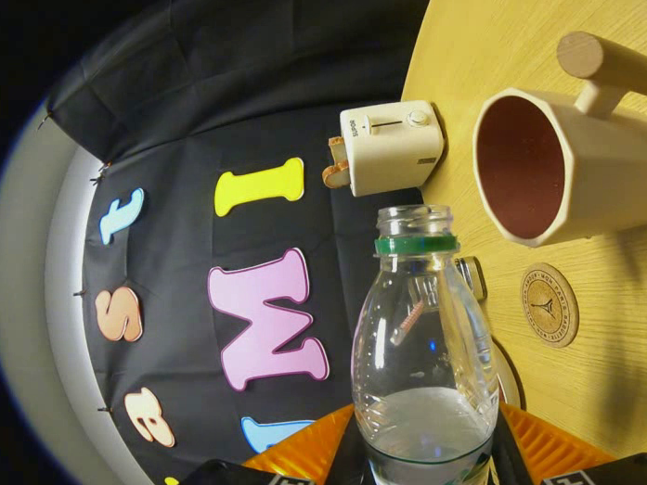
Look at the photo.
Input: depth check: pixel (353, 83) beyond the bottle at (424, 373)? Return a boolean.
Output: true
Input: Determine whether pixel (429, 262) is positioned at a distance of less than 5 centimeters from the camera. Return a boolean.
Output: false
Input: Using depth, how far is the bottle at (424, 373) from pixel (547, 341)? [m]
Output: 0.234 meters
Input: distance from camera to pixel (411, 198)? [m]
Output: 0.743 meters
